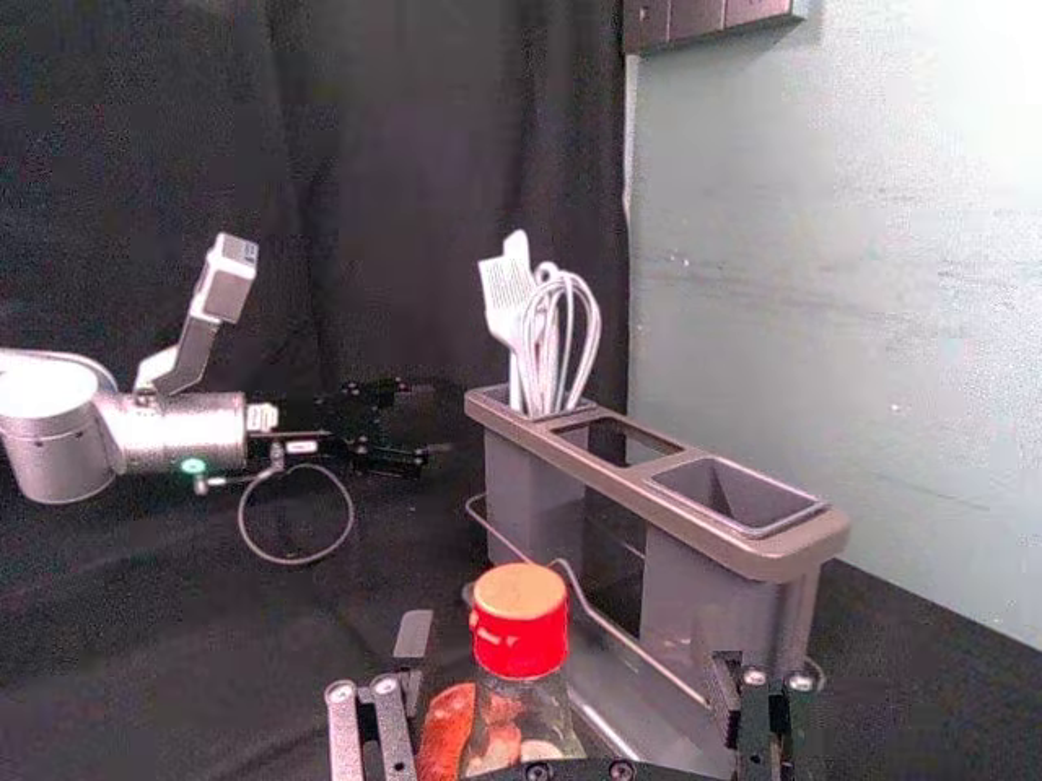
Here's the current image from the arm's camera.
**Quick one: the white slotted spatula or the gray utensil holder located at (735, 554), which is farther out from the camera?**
the white slotted spatula

